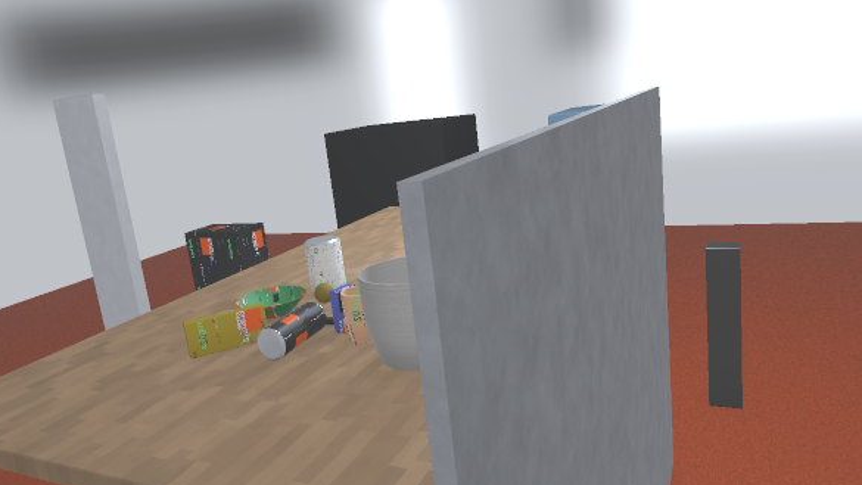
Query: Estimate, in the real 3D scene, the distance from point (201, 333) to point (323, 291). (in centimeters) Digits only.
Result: 26.8
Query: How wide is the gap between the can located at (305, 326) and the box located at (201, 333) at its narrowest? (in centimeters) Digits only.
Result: 4.0
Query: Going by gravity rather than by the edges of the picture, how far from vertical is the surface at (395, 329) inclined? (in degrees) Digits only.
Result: 6
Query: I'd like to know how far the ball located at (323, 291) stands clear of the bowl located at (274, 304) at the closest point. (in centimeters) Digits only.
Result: 1.7
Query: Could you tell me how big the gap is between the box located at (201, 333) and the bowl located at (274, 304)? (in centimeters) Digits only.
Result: 5.7
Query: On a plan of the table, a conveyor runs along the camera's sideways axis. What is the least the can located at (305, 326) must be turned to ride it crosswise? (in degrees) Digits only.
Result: 23
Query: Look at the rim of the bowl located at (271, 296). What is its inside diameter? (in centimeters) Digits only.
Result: 13.4
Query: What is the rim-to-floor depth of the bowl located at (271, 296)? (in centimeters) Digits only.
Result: 2.8
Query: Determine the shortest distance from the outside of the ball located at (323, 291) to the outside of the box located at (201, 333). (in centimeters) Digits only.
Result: 15.7
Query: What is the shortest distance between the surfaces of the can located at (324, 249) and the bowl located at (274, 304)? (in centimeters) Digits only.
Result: 4.8
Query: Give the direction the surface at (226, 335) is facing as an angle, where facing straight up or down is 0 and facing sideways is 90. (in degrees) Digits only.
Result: 90
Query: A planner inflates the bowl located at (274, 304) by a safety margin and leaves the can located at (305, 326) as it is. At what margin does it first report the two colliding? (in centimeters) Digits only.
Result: 7.0
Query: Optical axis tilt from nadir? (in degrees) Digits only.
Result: 77
